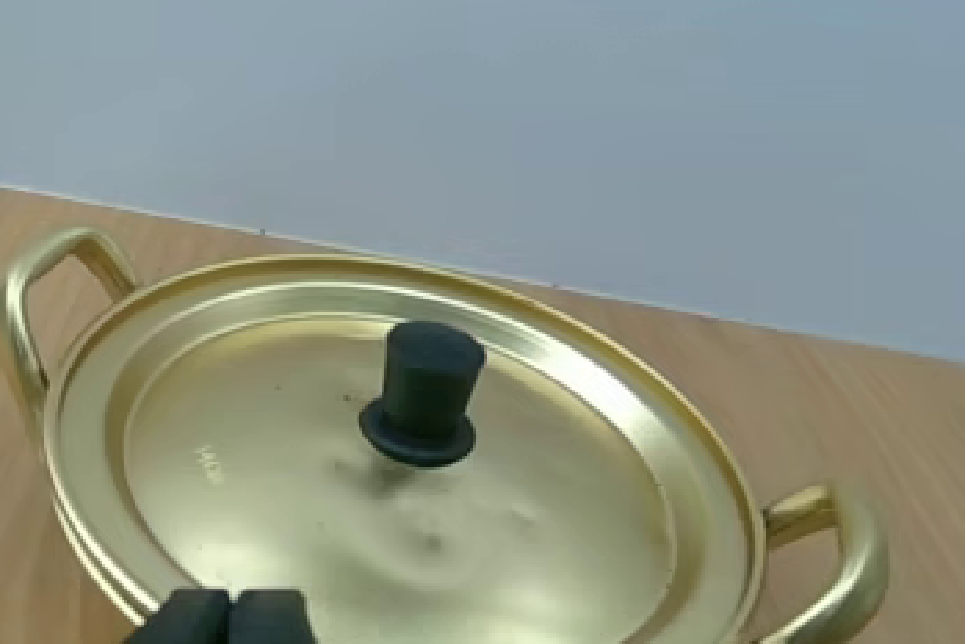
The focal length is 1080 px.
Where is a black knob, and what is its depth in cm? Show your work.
Location: (424, 391)
Edges: (409, 462), (443, 325)
Size in the image = √((443 − 409)² + (462 − 325)²) = 141 px
Actual size ≈ 3.2 cm
Distance = focal length × actual size ÷ size in the image = 1080 × 3.2 ÷ 141 = 24.5 cm
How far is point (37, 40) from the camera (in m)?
0.44
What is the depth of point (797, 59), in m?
0.44
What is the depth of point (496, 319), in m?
0.31
